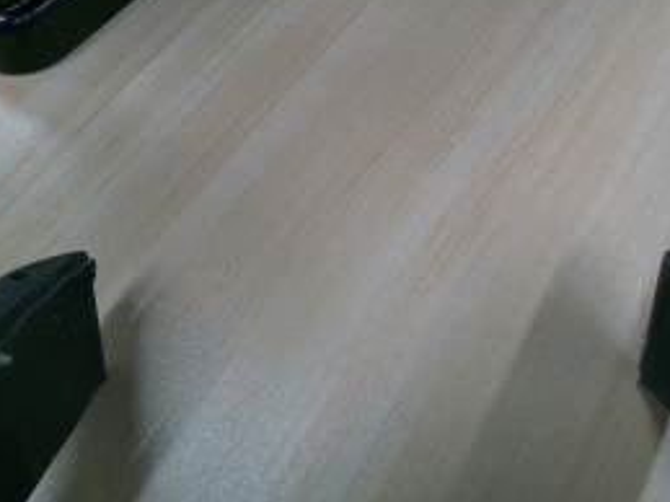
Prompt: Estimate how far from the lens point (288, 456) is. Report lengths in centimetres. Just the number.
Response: 9.2

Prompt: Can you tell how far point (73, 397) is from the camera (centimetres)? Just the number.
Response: 7.6

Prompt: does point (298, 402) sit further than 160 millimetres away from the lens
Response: no

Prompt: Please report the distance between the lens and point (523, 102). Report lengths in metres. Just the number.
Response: 0.125

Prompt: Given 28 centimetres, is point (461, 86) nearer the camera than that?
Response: yes

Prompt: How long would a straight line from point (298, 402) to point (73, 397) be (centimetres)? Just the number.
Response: 3.6

